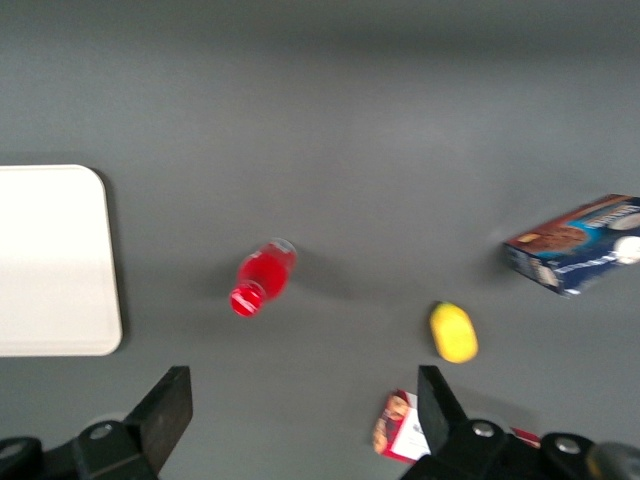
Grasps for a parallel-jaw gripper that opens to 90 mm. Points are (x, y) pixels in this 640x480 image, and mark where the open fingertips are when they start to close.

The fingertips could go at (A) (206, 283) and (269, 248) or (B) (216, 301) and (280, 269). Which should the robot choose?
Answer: B

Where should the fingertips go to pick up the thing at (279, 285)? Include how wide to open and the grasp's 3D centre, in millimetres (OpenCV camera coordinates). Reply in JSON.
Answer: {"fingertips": [[222, 274], [287, 296]], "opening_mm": 66, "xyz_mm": [-68, 44, 374]}

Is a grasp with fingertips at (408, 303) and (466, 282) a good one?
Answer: No

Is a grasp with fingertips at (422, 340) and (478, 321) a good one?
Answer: Yes

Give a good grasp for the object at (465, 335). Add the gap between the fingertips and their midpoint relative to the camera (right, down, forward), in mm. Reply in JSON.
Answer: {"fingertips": [[425, 335], [474, 323]], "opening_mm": 68, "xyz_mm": [171, 122, 525]}

